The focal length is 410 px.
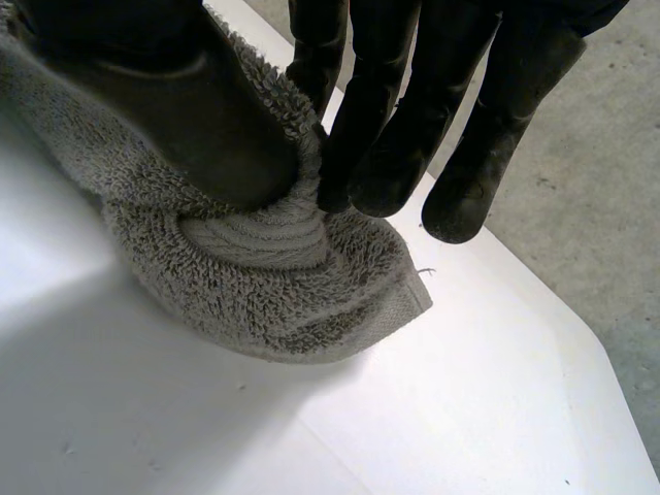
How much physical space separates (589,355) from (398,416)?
0.434m

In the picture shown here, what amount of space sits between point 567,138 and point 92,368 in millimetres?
633

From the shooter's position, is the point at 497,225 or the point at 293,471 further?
the point at 497,225

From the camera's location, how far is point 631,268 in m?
0.587

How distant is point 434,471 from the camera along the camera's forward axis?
7.64 inches

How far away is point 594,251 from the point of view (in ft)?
1.963

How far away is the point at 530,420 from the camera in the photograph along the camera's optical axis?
0.291 meters

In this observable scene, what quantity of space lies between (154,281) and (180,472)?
2.60 inches

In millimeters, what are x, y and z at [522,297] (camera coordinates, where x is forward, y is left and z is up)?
(496, -240, -66)

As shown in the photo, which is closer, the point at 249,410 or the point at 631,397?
the point at 249,410

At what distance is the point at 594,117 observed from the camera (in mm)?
548

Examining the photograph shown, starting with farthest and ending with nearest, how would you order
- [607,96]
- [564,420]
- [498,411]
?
[607,96], [564,420], [498,411]

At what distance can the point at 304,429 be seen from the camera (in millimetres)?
165

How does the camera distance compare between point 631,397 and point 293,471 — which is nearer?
point 293,471

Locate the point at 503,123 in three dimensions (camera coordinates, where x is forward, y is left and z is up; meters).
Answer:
(0.110, -0.048, 0.033)

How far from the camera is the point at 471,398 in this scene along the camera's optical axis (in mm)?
260

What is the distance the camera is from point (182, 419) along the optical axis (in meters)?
0.137

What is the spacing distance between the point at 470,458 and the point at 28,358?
0.693ft

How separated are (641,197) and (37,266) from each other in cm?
68.2

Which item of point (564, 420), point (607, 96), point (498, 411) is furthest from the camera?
point (607, 96)

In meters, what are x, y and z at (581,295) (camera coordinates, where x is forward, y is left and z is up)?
(0.625, -0.395, -0.080)

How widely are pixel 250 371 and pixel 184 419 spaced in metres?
0.035

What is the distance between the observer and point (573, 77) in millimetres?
543
